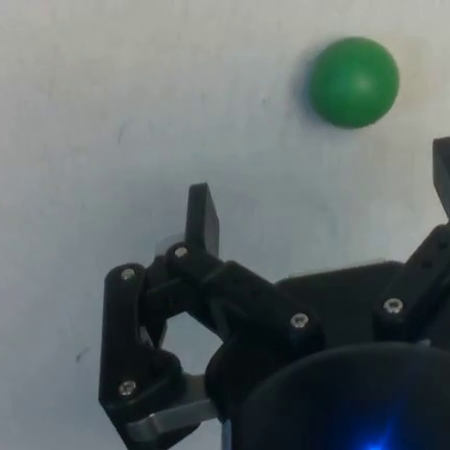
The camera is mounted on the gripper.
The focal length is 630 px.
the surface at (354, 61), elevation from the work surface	1.4 inches.
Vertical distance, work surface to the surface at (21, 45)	0.0 inches.
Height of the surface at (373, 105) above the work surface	1.5 inches.
